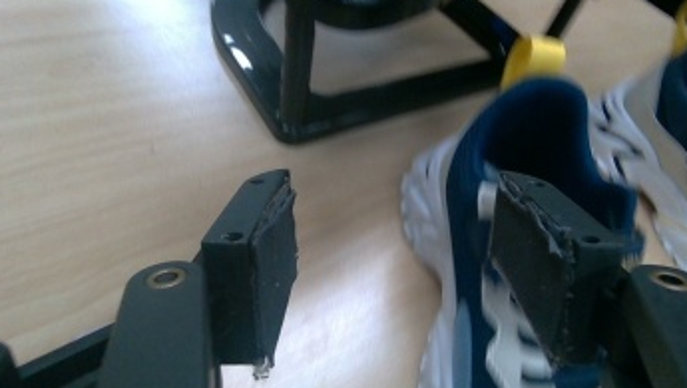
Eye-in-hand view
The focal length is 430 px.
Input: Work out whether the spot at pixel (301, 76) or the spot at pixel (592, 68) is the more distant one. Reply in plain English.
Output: From the camera's viewpoint, the farther of the spot at pixel (301, 76) and the spot at pixel (592, 68) is the spot at pixel (592, 68).
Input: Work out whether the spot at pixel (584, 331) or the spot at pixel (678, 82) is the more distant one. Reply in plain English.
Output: From the camera's viewpoint, the farther of the spot at pixel (584, 331) and the spot at pixel (678, 82) is the spot at pixel (678, 82).
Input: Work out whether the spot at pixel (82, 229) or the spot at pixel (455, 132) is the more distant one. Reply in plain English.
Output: From the camera's viewpoint, the farther of the spot at pixel (82, 229) and the spot at pixel (455, 132) is the spot at pixel (455, 132).
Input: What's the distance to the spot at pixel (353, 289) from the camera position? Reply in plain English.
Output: Seen from the camera, the spot at pixel (353, 289) lies at a depth of 22.8 cm.
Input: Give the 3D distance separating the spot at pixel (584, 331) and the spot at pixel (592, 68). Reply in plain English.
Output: The straight-line distance between the spot at pixel (584, 331) and the spot at pixel (592, 68) is 42.1 cm.
